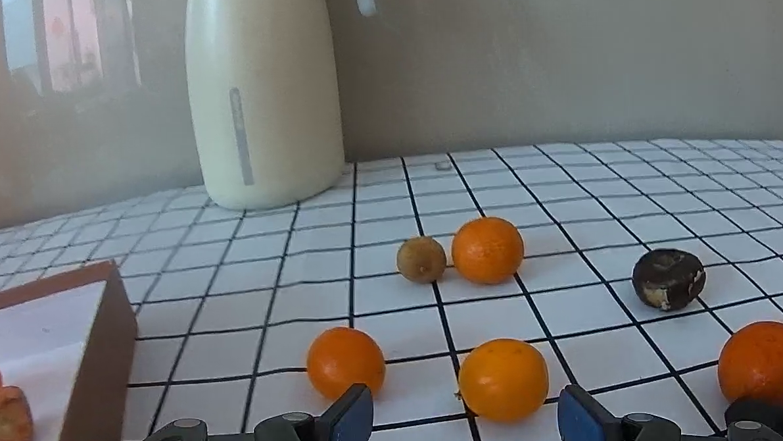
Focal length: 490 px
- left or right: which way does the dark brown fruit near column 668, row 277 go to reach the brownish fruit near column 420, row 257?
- left
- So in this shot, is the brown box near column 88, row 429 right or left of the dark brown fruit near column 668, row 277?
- left
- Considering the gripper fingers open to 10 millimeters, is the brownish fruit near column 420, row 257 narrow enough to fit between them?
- no
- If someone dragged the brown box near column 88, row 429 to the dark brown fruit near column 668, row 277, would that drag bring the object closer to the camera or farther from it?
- farther
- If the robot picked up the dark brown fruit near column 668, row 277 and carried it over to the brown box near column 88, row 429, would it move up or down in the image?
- down
